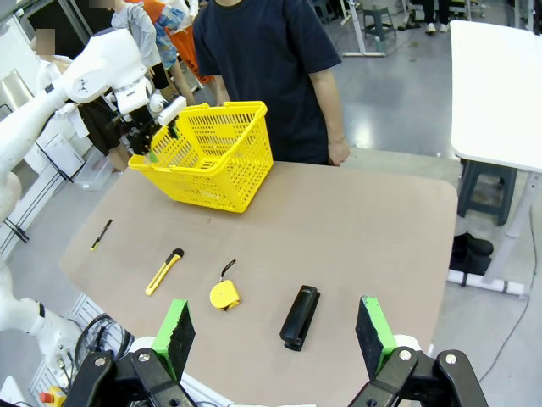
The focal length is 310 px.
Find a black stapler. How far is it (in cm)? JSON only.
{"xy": [296, 326], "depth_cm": 50.9}
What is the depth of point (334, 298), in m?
0.561
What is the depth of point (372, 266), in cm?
57.3
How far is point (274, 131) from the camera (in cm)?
100.5
